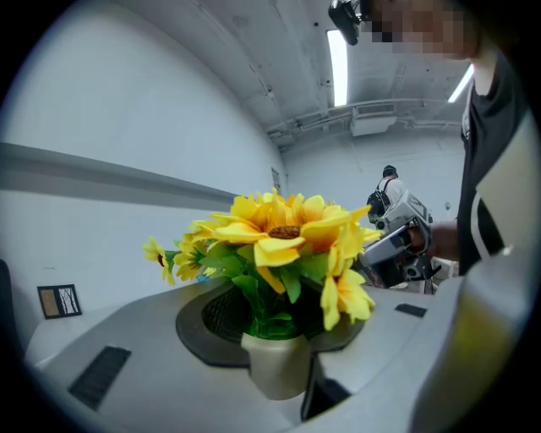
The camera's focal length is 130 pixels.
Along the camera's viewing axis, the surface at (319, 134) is 2.59m out.
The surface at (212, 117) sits 0.99m from the camera.
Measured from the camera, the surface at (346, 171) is 2.39m away.
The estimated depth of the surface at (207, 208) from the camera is 1.04m.
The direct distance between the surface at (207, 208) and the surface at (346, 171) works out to 2.71m.
